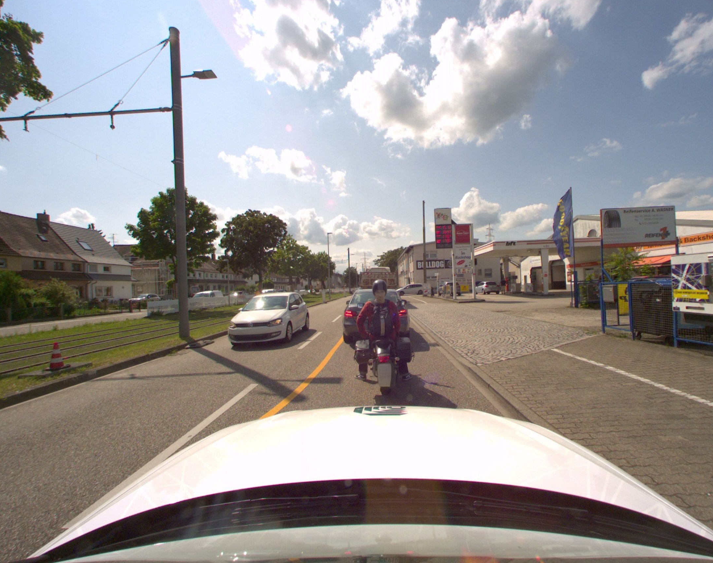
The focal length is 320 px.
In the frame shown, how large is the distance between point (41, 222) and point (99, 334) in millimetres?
35964

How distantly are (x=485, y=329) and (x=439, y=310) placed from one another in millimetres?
7669

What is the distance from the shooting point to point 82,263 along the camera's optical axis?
125 ft

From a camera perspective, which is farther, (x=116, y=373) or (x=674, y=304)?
(x=116, y=373)

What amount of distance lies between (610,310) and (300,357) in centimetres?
775

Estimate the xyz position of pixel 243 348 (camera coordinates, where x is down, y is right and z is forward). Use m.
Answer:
(1.78, -3.01, 8.79)

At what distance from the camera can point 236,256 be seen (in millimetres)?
41889

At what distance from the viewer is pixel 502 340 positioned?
307 inches

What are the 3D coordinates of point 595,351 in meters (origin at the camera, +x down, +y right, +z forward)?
(1.37, 4.71, 5.96)

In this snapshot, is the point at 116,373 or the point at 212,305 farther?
the point at 212,305

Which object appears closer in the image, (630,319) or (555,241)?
(630,319)

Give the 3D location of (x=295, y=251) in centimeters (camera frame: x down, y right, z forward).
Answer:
(-519, -1068, 5757)

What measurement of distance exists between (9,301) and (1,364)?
19076mm

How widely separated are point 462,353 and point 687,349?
4216 millimetres

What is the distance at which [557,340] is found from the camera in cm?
717

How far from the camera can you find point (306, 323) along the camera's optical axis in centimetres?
1164

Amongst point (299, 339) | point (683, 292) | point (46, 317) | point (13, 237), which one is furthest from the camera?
point (13, 237)

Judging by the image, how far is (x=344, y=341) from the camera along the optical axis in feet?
29.0

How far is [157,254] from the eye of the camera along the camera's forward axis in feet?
79.7

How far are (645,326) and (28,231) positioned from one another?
166ft

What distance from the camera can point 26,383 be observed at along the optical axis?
5.85m

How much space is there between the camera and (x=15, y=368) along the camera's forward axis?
7731 mm

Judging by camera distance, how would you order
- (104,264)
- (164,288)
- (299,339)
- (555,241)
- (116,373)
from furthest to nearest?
(164,288), (104,264), (555,241), (299,339), (116,373)
